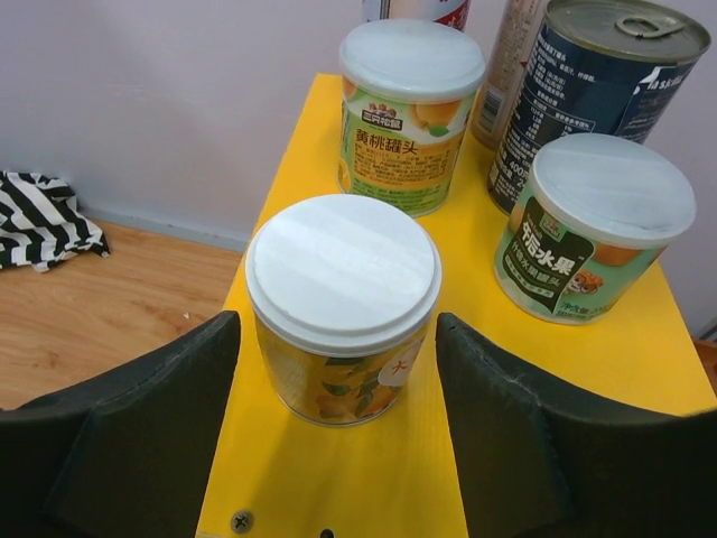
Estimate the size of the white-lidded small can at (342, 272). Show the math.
Actual span ≈ 9.1 cm
Opposite edges: (326, 195), (374, 416)
Apparent span = √((374 - 326)² + (416 - 195)²) = 226 px
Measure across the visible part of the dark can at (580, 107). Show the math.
Actual span ≈ 6.5 cm
Opposite edges: (522, 86), (648, 132)
Apparent span = √((648 - 522)² + (132 - 86)²) = 134 px
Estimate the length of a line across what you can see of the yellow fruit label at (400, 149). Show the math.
Actual span ≈ 6.5 cm
Opposite edges: (342, 141), (456, 157)
Apparent span = √((456 - 342)² + (157 - 141)²) = 115 px
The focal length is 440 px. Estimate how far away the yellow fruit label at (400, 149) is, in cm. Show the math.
Distance from the camera = focal length · actual span / apparent span = 440 · 6.5 / 115 = 24.9 cm
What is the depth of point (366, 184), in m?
0.254
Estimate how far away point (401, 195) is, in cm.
25.3
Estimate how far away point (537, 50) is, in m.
0.214
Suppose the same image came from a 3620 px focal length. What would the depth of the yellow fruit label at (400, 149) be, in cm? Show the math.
Distance from the camera = focal length · actual span / apparent span = 3620 · 6.5 / 115 = 204.6 cm
